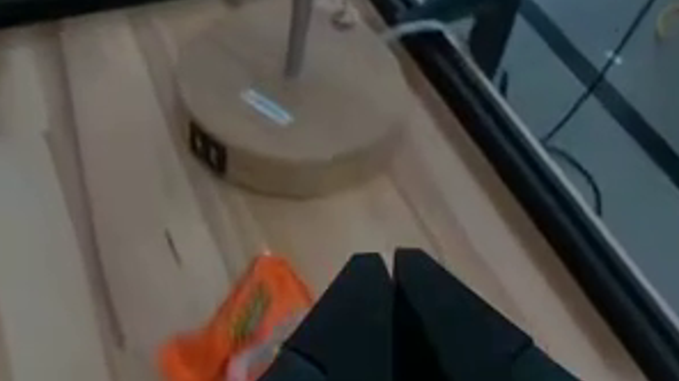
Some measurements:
Question: Next, the distance between the point at (x=287, y=134) and the point at (x=86, y=361).
Options: 0.16 meters | 0.09 meters
Answer: 0.16 meters

Question: Next, the distance between the point at (x=368, y=136) and the point at (x=326, y=74).
Options: 0.03 meters | 0.05 meters
Answer: 0.05 meters

Question: Next, the distance between the point at (x=285, y=35) and the point at (x=136, y=249).
Options: 0.17 meters | 0.33 meters
Answer: 0.17 meters

Question: Is the point at (x=400, y=134) in excess of 0.2 meters from the lens?
Options: Yes | No
Answer: Yes

Question: So which is further, the point at (x=136, y=249) or the point at (x=285, y=35)?
Options: the point at (x=136, y=249) | the point at (x=285, y=35)
Answer: the point at (x=285, y=35)

Question: I'm trying to figure out if the point at (x=326, y=74) or the point at (x=86, y=361) is closer to the camera. Which?
Options: the point at (x=86, y=361) | the point at (x=326, y=74)
Answer: the point at (x=86, y=361)

